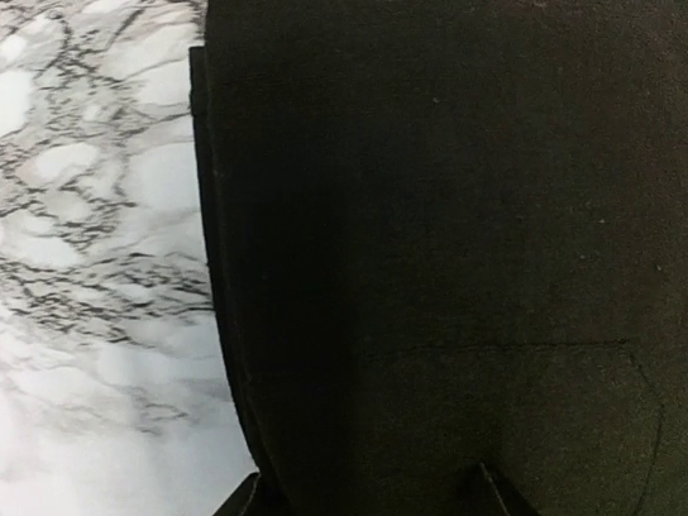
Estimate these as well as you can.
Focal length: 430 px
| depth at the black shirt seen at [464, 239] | 9.9cm |
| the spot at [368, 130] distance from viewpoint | 9.7cm |
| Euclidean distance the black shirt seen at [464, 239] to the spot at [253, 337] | 5.4cm |
